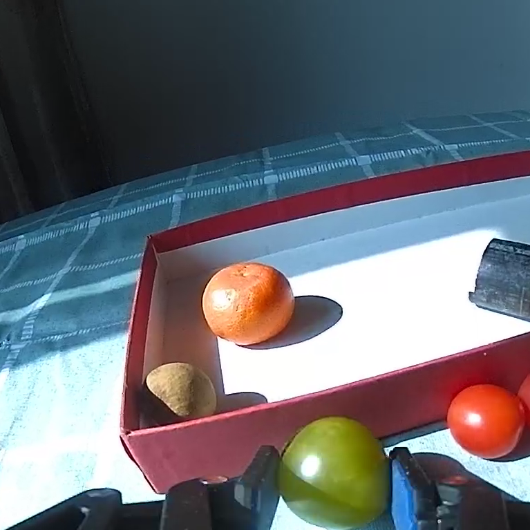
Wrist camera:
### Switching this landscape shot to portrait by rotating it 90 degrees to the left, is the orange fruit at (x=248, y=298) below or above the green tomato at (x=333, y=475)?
below

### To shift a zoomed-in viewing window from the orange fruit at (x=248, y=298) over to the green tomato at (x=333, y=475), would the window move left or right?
right

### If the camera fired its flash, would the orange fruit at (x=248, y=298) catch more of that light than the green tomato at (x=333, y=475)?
no

